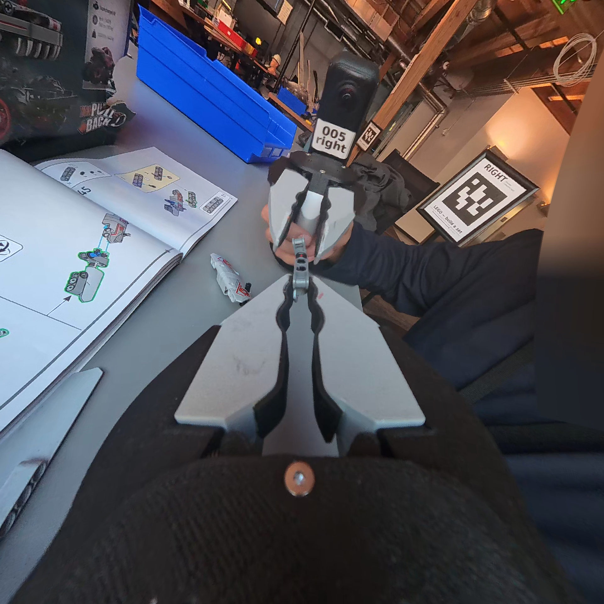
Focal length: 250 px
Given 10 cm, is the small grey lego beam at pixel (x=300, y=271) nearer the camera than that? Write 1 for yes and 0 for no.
0

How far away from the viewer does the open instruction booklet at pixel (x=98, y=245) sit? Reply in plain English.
I'd say 17.0 cm.

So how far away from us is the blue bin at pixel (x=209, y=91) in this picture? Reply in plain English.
Approximately 47.5 cm.

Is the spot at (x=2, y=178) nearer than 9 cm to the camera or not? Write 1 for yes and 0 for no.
0

